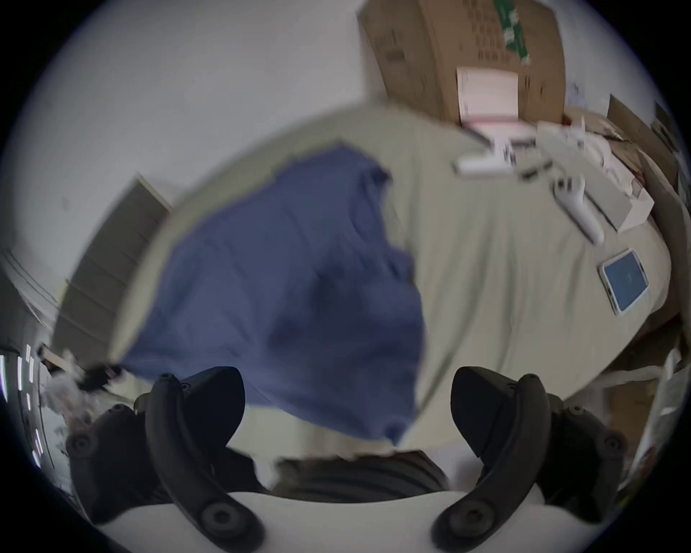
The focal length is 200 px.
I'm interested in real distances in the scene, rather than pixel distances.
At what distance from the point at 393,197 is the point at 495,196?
149 millimetres

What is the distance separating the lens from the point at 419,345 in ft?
0.59

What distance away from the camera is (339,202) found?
0.30m

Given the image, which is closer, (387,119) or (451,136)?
(451,136)

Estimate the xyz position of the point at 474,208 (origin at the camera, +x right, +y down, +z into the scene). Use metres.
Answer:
(0.166, -0.087, 0.221)

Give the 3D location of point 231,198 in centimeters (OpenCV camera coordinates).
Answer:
(-29.8, -20.4, 45.5)

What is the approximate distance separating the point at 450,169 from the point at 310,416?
1.257ft

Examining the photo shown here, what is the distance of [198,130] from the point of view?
0.70m

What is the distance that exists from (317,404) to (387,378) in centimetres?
7.4

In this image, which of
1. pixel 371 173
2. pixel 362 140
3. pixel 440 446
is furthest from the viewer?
pixel 362 140

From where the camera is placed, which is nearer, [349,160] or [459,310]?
[459,310]

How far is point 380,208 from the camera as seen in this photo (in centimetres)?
26.8

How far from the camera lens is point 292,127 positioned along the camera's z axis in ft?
2.06

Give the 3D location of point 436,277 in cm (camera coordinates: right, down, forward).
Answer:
(9.4, 0.1, 19.9)

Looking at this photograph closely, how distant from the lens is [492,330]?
0.512 ft

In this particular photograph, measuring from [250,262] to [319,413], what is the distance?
0.782 feet

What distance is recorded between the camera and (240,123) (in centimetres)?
75.8

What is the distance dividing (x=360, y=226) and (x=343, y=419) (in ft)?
0.75

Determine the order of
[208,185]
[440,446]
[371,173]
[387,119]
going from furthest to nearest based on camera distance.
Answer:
[208,185], [387,119], [371,173], [440,446]

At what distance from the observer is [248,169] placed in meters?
0.53

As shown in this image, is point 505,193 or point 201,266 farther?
point 201,266

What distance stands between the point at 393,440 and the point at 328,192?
1.139 ft

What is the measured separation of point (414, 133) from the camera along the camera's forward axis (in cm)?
34.8
